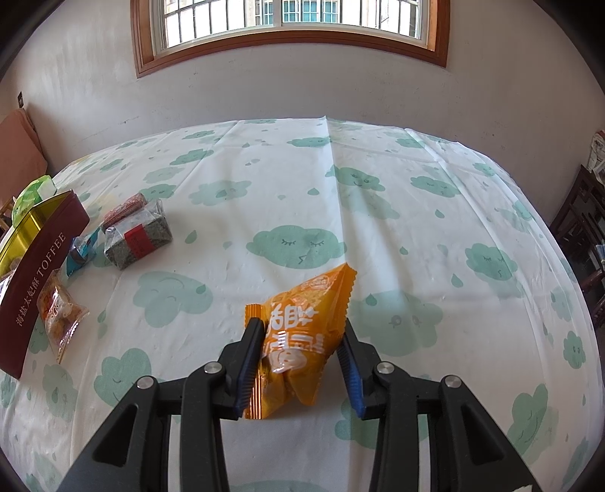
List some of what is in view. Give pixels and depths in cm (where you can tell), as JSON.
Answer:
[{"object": "blue packet", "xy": [81, 252]}, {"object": "tin", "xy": [42, 242]}, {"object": "grey block", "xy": [138, 235], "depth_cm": 15.3}, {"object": "clear bag", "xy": [59, 310]}, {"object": "orange snack packet", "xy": [303, 333], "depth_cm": 8.5}]

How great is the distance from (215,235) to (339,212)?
0.107 metres

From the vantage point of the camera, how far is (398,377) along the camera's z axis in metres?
0.068

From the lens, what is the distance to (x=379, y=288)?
14.8 centimetres

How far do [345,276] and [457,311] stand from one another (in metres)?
0.100

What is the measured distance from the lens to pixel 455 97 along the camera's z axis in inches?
27.71

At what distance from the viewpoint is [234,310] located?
5.44 inches

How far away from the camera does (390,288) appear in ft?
0.482

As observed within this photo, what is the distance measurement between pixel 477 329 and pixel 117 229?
28.8 centimetres

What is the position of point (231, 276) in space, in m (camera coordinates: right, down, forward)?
(-0.045, 0.010, 0.155)

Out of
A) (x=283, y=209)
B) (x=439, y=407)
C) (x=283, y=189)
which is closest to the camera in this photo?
(x=439, y=407)

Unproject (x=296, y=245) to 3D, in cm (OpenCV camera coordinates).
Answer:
(-0.1, -1.2, 17.3)

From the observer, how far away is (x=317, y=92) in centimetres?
83.3

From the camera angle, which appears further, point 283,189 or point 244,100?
point 244,100

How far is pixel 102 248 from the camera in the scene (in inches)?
6.92

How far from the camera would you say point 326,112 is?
2.947 ft

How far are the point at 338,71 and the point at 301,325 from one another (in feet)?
3.562

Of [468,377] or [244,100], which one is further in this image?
[244,100]
